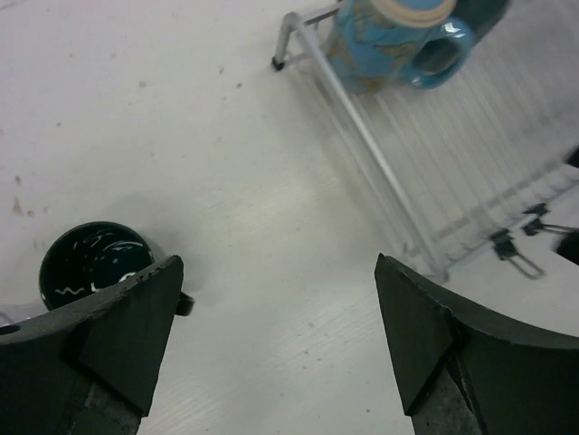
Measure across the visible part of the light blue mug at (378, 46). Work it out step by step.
Physical span: about 13.8 cm
Edge pixels: (326, 46), (472, 46)
Span in pixels = 472 - 326 = 146 px
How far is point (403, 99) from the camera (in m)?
0.442
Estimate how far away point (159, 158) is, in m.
0.388
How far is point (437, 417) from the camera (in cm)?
8.9
